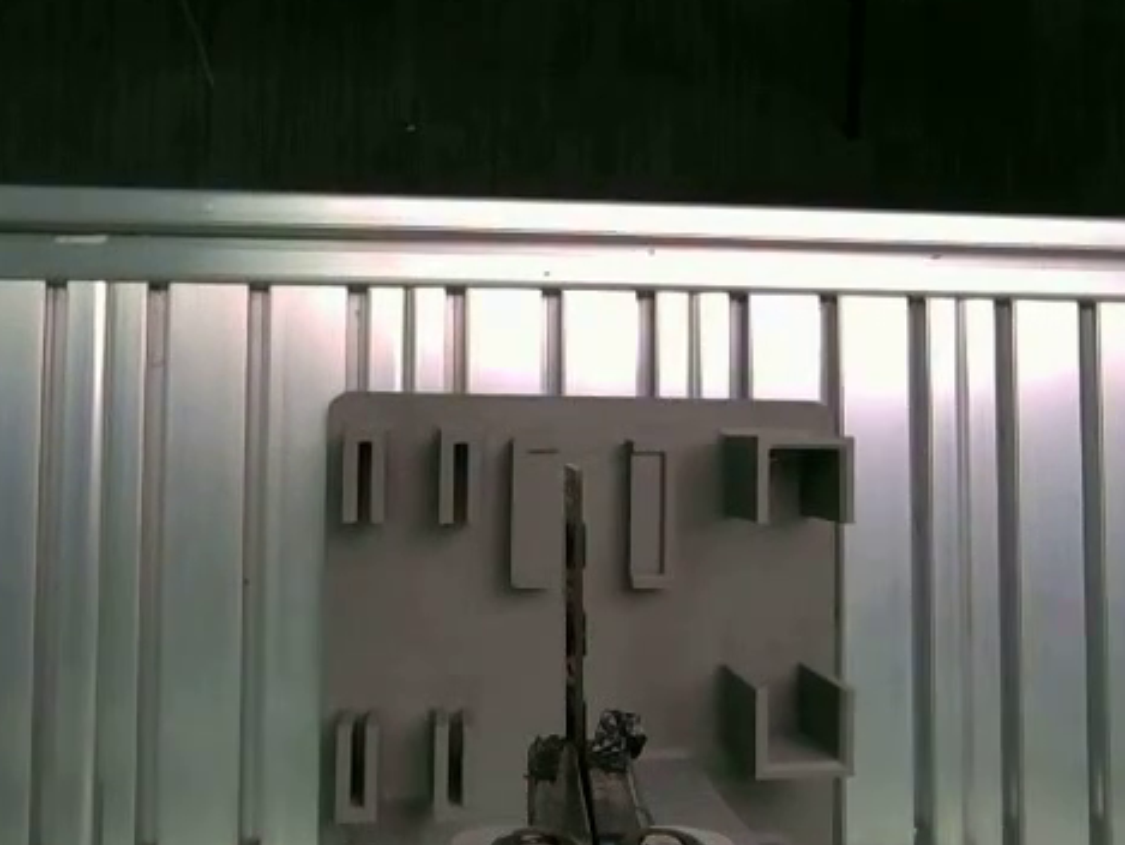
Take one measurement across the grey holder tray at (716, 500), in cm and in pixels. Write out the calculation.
Real size ≈ 20.8 cm
Edge pixels: (324, 627), (835, 633)
Apparent size = √((835 − 324)² + (633 − 627)²) = 511 px
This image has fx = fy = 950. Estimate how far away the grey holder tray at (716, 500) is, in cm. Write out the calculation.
Depth = focal length × real size / apparent size = 950 × 20.8 / 511 = 38.7 cm
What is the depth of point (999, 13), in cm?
128.2
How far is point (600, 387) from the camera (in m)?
0.391
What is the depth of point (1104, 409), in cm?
41.2
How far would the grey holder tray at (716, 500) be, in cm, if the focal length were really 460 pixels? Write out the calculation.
Depth = focal length × real size / apparent size = 460 × 20.8 / 511 = 18.7 cm
